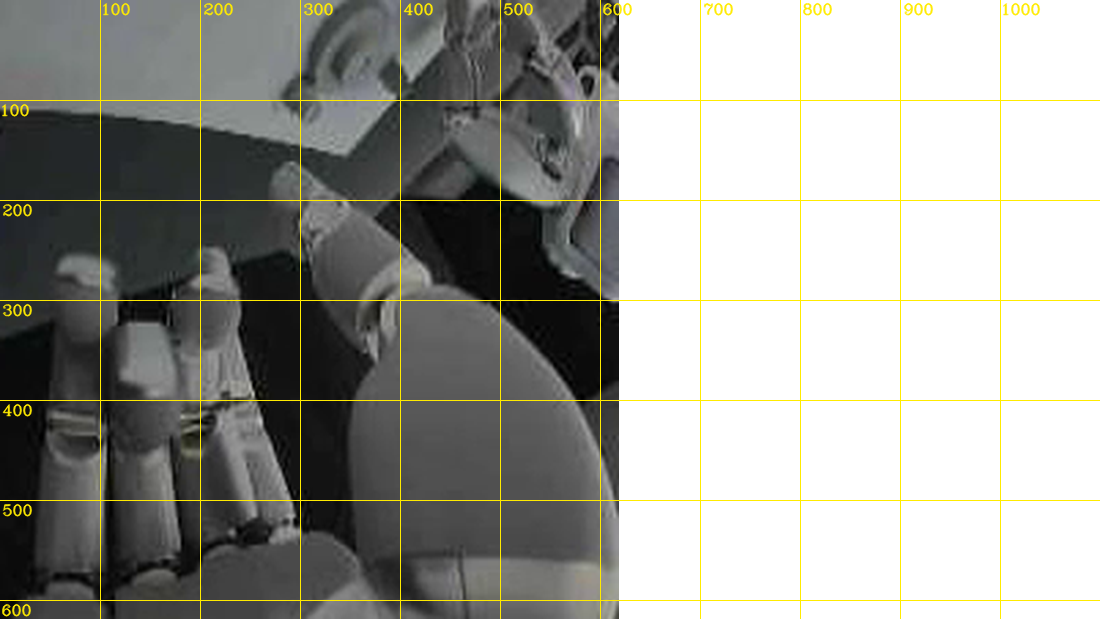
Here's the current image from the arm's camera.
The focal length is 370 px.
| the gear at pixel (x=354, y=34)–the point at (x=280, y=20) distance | 5 cm |
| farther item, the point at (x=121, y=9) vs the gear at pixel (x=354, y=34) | the gear at pixel (x=354, y=34) |
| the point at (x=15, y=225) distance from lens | 15 cm |
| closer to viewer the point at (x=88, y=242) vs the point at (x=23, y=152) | the point at (x=23, y=152) |
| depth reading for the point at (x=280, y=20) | 17 cm |
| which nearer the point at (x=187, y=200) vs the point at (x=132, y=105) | the point at (x=132, y=105) |
